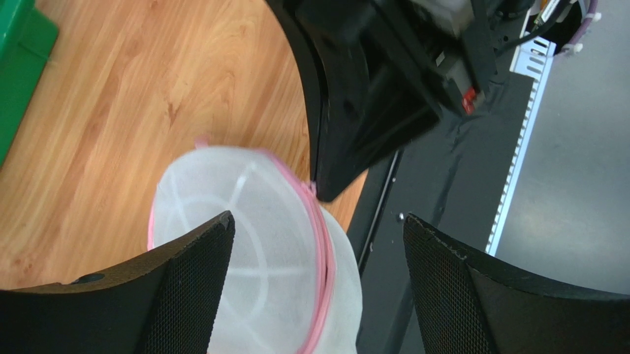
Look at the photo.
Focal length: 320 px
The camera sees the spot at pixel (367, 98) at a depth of 11.8 cm.
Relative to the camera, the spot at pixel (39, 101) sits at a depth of 30.0 cm.
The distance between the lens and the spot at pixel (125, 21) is 31.3 cm.
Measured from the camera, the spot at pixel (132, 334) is 6.9 cm away.
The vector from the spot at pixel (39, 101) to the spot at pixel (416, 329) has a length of 42.9 cm.
